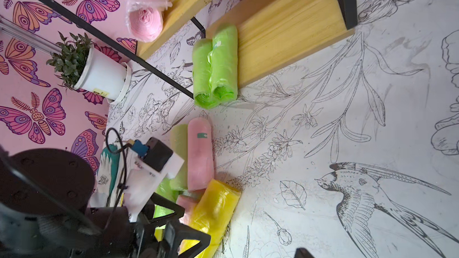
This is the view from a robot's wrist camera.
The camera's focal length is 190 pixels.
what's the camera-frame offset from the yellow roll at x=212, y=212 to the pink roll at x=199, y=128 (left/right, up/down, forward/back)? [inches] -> left: 1.2 inches, up: 5.3 inches, forward: 2.7 inches
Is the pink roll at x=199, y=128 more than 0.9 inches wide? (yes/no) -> yes
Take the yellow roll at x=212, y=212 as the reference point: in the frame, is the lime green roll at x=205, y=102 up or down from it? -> up
